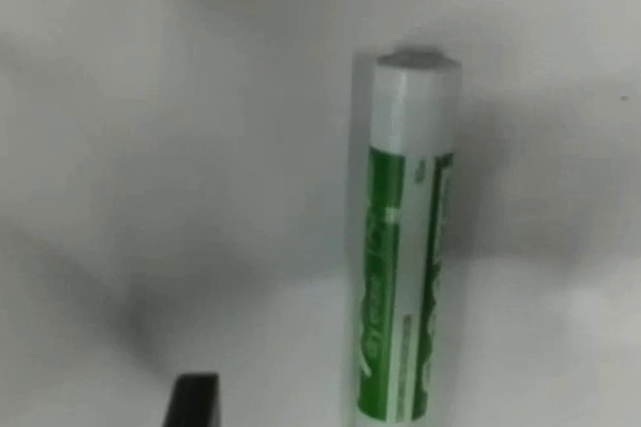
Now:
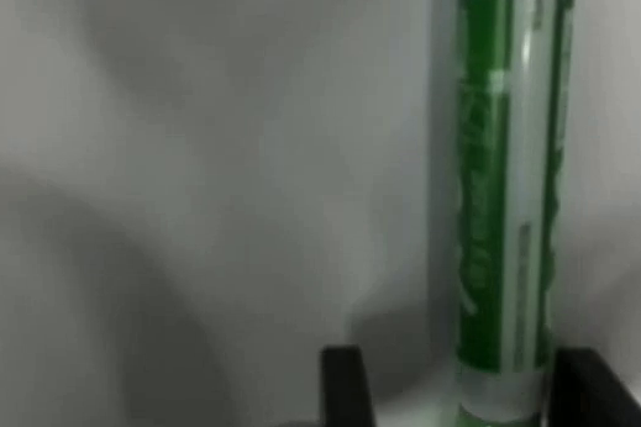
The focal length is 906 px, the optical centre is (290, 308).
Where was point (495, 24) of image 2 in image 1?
[391, 176]
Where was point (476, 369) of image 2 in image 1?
[368, 416]
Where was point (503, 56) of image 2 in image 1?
[395, 198]
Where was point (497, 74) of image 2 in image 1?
[391, 210]
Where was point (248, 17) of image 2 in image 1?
[215, 145]
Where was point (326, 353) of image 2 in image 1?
moved
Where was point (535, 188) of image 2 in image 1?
[416, 290]
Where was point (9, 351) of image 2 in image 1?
[13, 371]
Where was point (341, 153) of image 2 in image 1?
[278, 247]
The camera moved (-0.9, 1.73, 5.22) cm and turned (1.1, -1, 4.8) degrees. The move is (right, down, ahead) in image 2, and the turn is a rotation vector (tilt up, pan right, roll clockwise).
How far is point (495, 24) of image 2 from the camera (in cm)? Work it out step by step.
In image 1: (391, 176)
Lens distortion: small
With the camera's turn undone = (391, 176) rotated by (-1.1, 1, -4.8) degrees = (396, 185)
Disparity in y = 185 - 24 = 161 px
Pixels from centre = 185 - 308 = -123 px
Depth = (focal length * move down - pixels from centre * move ahead) / disparity = (906 * 1.73 - (-123) * 5.22) / 161 = (1567.38 - (-642.06)) / 161 = 2209.44 / 161 = 13.7 cm
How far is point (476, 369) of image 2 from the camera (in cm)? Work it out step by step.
In image 1: (368, 416)
Lens distortion: small
With the camera's turn undone = (368, 416) rotated by (-1.1, 1, -4.8) degrees = (394, 426)
Disparity in x = 394 - 476 = -82 px
Pixels from centre = 394 - 290 = 104 px
Depth = (focal length * move right - pixels from centre * move ahead) / disparity = (906 * (-0.9) - 104 * 5.22) / (-82) = (-815.4 - 542.88) / (-82) = -1358.28 / (-82) = 16.6 cm
